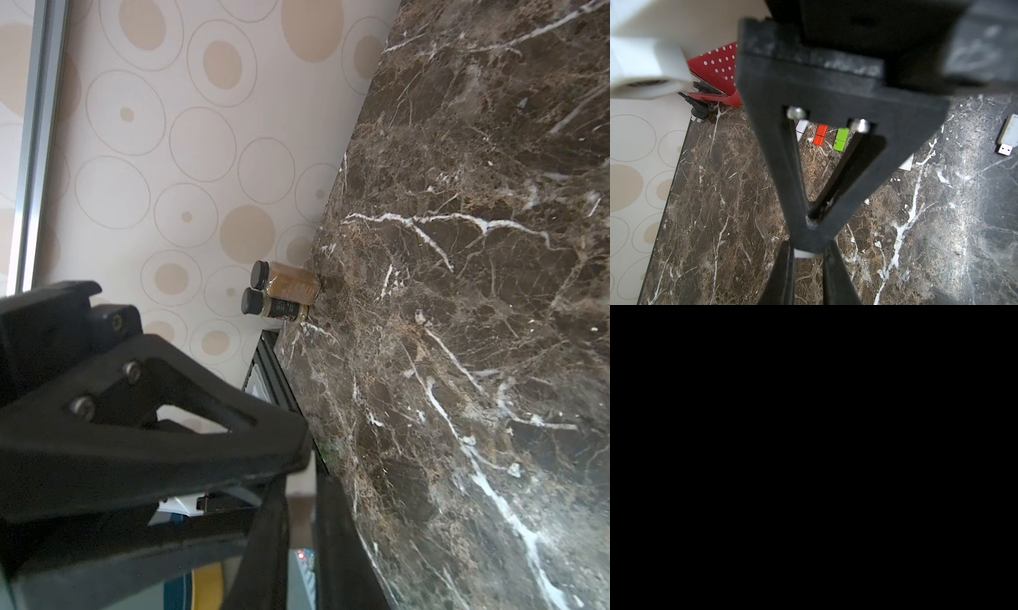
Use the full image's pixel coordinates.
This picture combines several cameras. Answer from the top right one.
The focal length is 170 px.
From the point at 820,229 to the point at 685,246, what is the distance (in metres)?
0.478

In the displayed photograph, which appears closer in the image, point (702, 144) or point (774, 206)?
point (774, 206)

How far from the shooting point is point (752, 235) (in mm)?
348

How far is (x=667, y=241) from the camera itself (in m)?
0.420

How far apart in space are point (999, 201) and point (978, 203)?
0.077 feet

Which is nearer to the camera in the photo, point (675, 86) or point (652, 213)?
point (675, 86)

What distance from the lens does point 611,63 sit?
0.138ft

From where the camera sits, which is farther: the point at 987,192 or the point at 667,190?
the point at 667,190

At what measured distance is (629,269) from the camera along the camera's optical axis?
41.8 cm

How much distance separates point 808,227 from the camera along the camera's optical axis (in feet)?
0.264

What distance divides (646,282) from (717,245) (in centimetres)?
24.8

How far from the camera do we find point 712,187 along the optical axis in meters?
0.404

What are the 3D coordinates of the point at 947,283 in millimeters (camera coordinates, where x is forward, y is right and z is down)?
(244, 185, 171)

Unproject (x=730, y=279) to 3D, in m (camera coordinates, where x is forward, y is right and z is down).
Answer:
(0.347, -0.174, 0.246)

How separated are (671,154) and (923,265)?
623 millimetres

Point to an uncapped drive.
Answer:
[1012,134]

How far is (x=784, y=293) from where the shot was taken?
6.3 cm

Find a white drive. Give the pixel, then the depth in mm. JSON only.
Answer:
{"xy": [803, 254], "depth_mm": 97}

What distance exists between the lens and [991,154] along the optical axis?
0.830 ft
